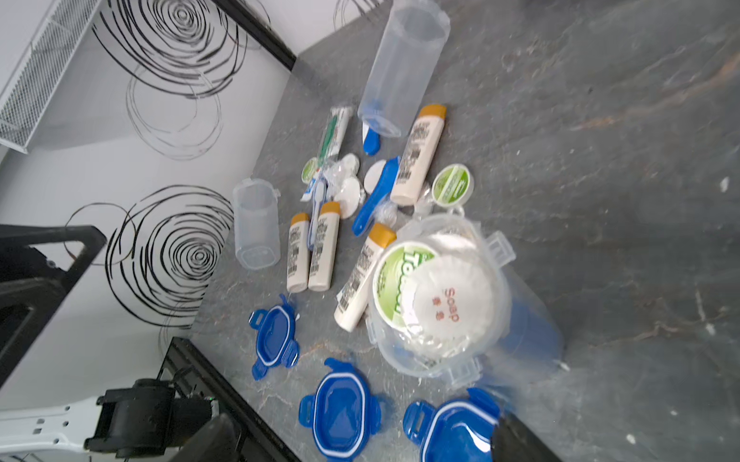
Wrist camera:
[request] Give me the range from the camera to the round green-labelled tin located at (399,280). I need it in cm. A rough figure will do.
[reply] 18cm
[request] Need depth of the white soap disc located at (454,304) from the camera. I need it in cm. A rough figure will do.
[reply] 15cm
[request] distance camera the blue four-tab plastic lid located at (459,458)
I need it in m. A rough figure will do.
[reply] 0.25m
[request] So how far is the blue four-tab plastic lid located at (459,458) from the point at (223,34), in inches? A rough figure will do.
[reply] 36in
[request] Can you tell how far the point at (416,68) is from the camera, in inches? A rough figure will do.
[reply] 17in
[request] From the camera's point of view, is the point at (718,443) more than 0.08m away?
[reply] yes
